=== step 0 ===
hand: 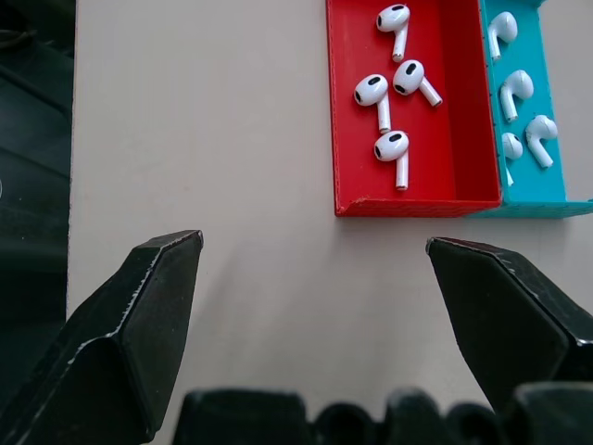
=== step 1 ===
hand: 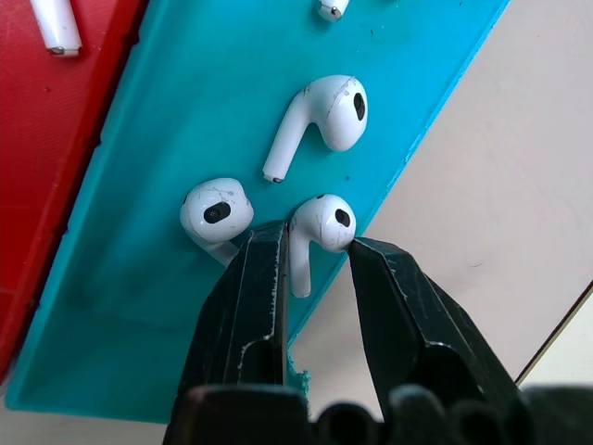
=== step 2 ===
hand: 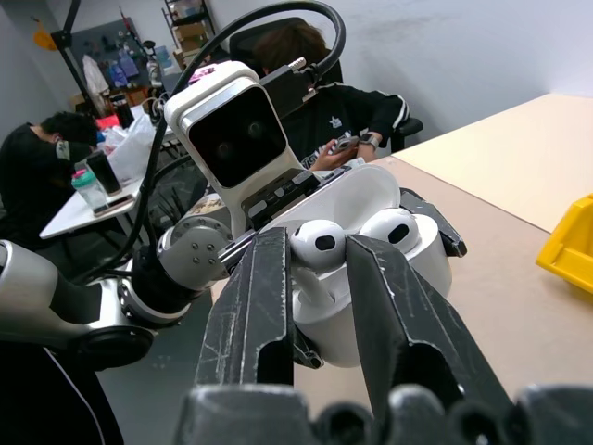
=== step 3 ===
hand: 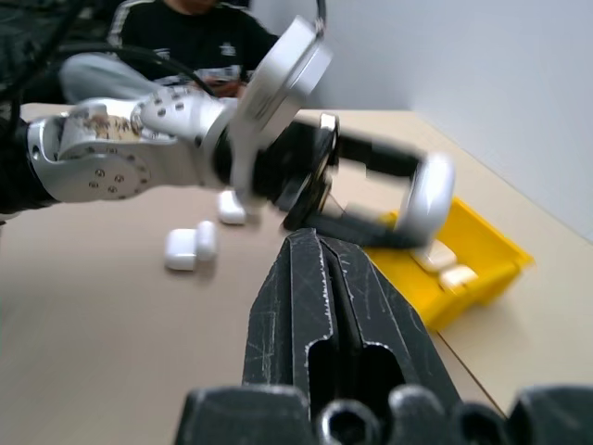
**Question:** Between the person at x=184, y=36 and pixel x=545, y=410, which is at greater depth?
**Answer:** The person at x=184, y=36.

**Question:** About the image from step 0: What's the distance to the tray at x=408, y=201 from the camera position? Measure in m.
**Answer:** 0.158 m.

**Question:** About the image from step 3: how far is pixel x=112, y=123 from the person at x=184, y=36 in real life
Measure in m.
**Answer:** 0.825 m.

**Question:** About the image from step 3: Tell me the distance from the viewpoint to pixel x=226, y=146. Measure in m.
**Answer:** 0.239 m.

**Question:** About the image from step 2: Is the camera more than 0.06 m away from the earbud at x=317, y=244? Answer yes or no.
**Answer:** Yes.

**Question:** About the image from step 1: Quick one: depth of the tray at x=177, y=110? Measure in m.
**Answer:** 0.084 m.

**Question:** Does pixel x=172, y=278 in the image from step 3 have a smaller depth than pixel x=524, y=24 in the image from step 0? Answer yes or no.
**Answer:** No.

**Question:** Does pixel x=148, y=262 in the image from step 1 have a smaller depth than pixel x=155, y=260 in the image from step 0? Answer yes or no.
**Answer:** No.

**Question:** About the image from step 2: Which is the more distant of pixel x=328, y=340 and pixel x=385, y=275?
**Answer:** Pixel x=328, y=340.

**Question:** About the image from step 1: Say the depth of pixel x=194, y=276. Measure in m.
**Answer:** 0.100 m.

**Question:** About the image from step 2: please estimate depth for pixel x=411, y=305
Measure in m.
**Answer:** 0.066 m.

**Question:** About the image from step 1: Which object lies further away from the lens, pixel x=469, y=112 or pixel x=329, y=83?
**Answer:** Pixel x=469, y=112.

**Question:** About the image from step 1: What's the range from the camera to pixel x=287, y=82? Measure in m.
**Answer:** 0.090 m.

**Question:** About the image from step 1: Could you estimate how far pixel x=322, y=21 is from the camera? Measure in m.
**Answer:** 0.086 m.

